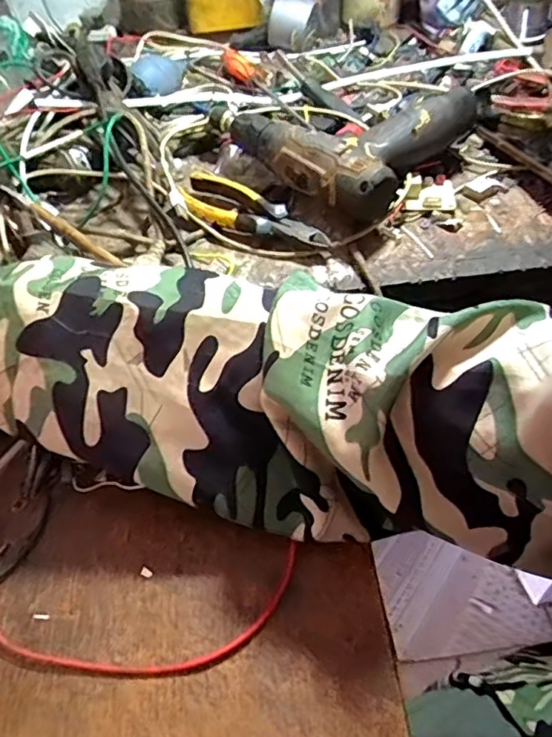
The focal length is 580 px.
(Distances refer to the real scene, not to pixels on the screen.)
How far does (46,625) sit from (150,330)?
18.3cm

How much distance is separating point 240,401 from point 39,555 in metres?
0.165

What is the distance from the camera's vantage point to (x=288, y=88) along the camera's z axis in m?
0.709

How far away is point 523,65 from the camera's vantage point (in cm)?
71.9

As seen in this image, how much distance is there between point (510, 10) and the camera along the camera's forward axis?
0.738 meters

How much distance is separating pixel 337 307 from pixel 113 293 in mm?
136

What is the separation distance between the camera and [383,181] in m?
0.479

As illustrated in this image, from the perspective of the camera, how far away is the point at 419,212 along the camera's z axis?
537 mm

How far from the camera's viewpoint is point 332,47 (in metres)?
0.775

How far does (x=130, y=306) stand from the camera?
34.6 cm

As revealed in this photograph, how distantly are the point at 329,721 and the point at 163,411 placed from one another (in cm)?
19.1

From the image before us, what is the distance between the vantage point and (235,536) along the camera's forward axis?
1.216ft

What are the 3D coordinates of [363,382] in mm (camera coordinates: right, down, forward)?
(46, 8, 302)

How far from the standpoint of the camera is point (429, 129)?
528 millimetres

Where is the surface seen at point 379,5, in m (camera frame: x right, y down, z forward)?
(0.148, -0.518, 0.826)

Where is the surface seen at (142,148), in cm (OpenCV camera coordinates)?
(-12.7, -21.0, 55.1)

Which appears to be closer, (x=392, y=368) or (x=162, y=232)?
(x=392, y=368)

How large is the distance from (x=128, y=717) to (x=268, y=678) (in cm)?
7.7

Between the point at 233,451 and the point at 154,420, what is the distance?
0.051 meters

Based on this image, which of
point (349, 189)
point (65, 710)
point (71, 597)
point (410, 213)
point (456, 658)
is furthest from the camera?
point (456, 658)

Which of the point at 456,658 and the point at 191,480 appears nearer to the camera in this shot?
the point at 191,480

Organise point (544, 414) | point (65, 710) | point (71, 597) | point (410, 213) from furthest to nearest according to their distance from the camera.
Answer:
1. point (410, 213)
2. point (71, 597)
3. point (65, 710)
4. point (544, 414)

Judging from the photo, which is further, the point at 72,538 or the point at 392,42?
the point at 392,42
